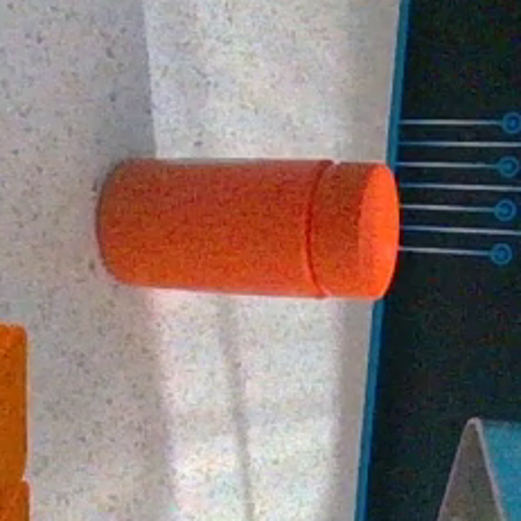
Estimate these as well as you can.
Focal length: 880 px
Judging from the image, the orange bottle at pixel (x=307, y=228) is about 11.7 cm long.
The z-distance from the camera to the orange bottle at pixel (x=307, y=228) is 31.2 cm.
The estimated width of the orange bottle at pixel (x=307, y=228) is 5.0 cm.
